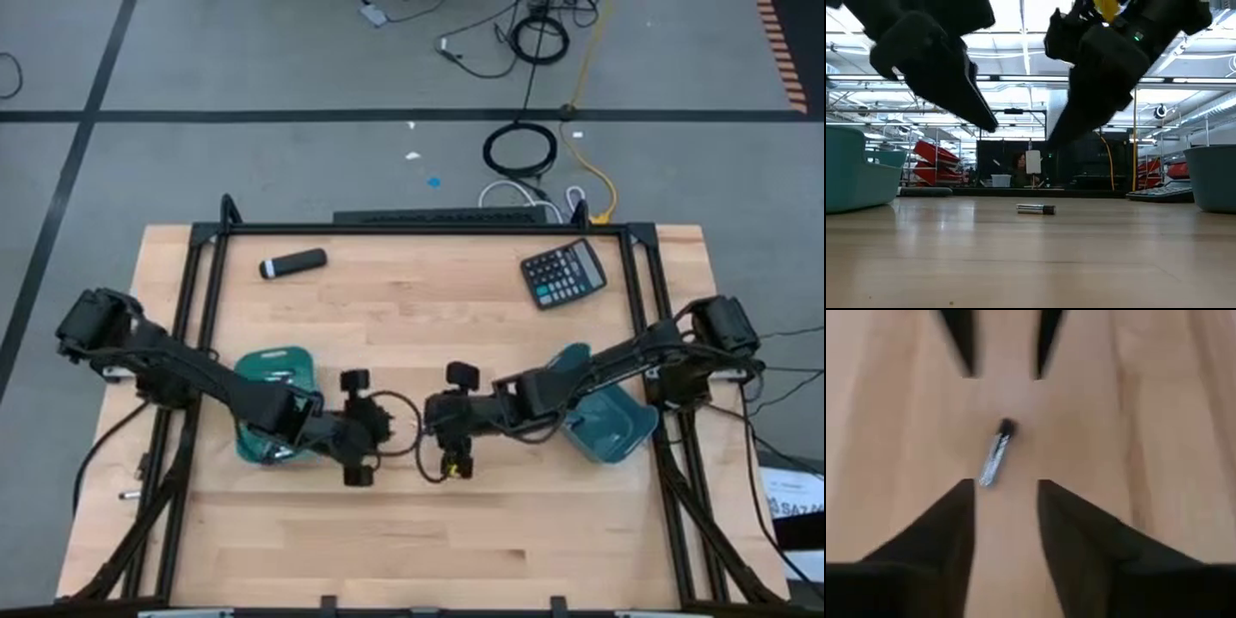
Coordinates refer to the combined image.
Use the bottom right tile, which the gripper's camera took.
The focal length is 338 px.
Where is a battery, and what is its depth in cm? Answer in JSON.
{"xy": [995, 452], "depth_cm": 21.2}
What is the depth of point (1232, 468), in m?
0.177
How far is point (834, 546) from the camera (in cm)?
21.5
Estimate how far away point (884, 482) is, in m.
0.225
